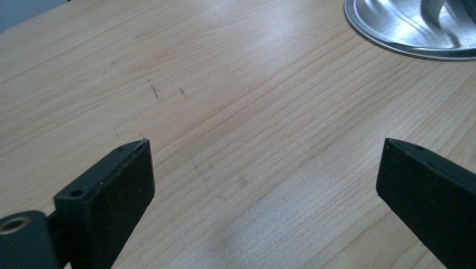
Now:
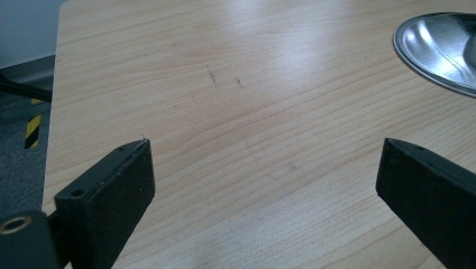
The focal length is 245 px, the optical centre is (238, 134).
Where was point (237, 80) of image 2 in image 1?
[181, 90]
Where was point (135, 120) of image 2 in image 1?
[77, 158]
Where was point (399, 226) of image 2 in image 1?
[363, 232]
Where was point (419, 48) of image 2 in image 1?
[372, 13]
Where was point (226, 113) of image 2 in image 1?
[170, 132]
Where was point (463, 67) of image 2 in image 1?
[422, 26]
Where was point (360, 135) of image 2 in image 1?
[315, 129]
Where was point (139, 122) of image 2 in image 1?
[82, 160]
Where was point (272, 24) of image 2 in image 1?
[214, 17]
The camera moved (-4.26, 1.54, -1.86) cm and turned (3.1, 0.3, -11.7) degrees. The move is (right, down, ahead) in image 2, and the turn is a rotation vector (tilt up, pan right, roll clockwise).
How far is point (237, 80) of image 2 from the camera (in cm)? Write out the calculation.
Same point in image 1: (181, 90)
Lens distortion: small
Without the rotation = (181, 90) rotated by (-3.1, -0.3, 11.7) degrees = (189, 93)
Disparity in x = 189 - 237 = -48 px
Pixels from centre = 189 - 238 = -49 px
Depth = (focal length · move right - pixels from centre · move ahead) / disparity = (245 · (-4.26) - (-49) · (-1.86)) / (-48) = (-1043.7 - 91.14) / (-48) = -1134.84 / (-48) = 23.6 cm
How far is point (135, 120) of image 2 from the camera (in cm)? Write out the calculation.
Same point in image 1: (77, 158)
Lens distortion: small
Without the rotation = (77, 158) rotated by (-3.1, -0.3, 11.7) degrees = (72, 138)
Disparity in x = 72 - 135 = -63 px
Pixels from centre = 72 - 238 = -166 px
Depth = (focal length · move right - pixels from centre · move ahead) / disparity = (245 · (-4.26) - (-166) · (-1.86)) / (-63) = (-1043.7 - 308.76) / (-63) = -1352.46 / (-63) = 21.5 cm
